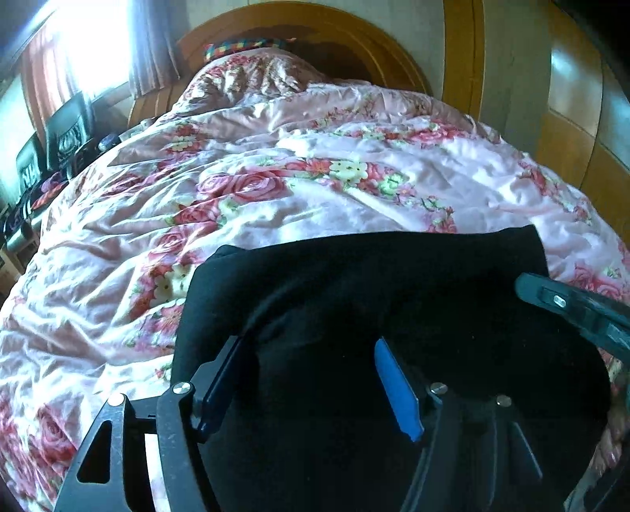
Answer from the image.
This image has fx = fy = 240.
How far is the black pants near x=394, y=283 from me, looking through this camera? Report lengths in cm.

13.8

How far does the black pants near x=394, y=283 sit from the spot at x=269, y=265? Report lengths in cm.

7.5

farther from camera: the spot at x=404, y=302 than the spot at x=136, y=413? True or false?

true

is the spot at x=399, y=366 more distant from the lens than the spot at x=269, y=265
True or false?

false

